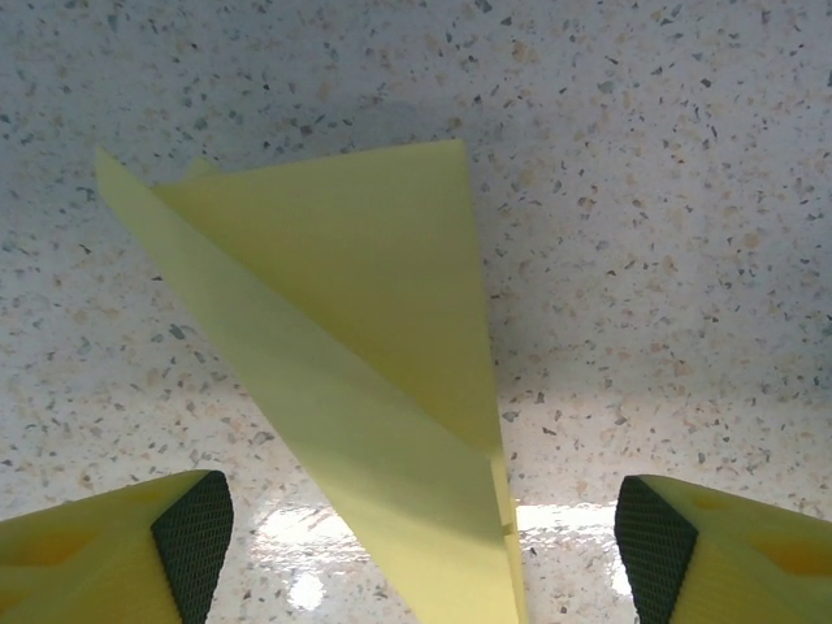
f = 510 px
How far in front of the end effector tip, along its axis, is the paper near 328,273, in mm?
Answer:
Roughly 59mm.
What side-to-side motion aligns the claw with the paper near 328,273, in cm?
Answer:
Probably 2.6cm left.
